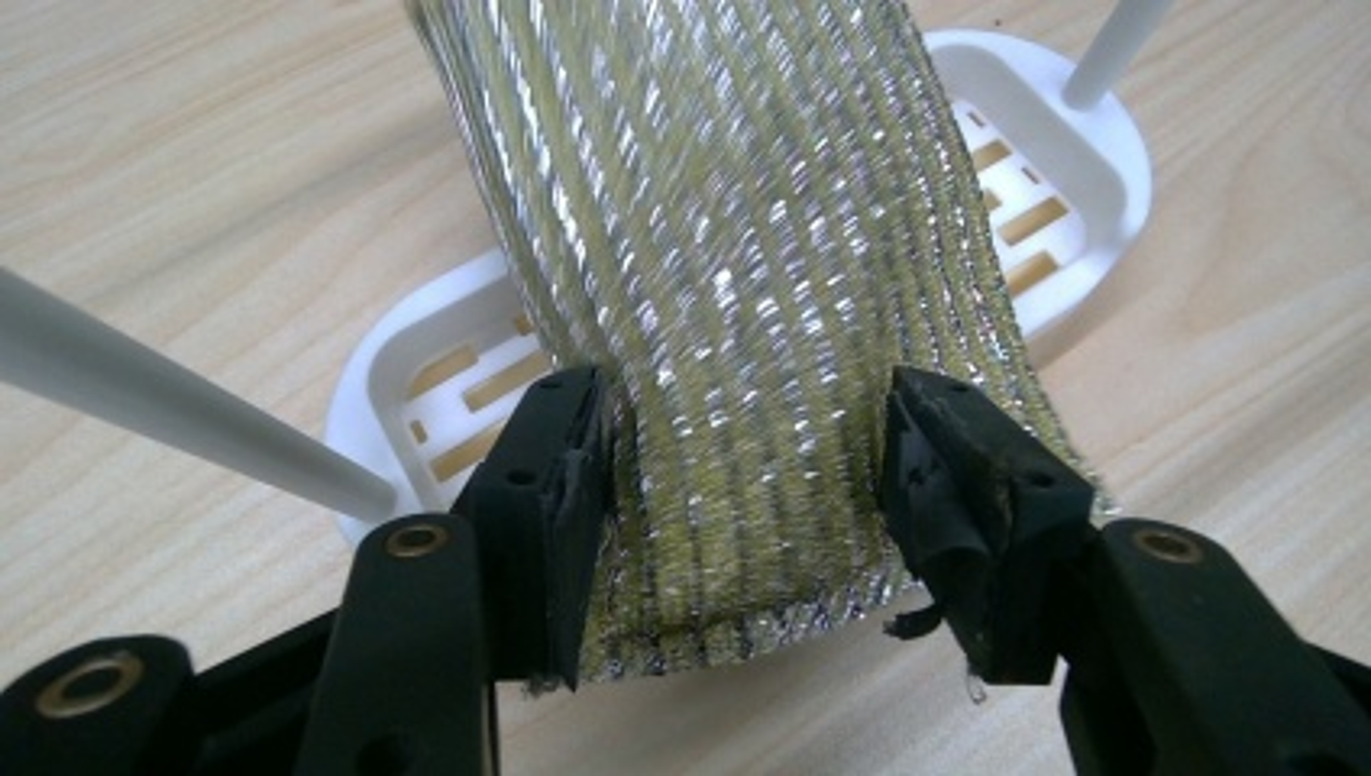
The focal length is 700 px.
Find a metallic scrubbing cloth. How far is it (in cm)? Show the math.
Position in the image: (761, 276)
Edge pixels: (542, 339), (986, 223)
Span in pixels = √((986 − 542)² + (339 − 223)²) = 459 px
Real span ≈ 6.7 cm
Depth = focal length × real span ÷ span in pixels = 700 × 6.7 ÷ 459 = 10.2 cm
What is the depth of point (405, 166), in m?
0.17
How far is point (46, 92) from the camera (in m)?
0.17
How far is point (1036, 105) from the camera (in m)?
0.14
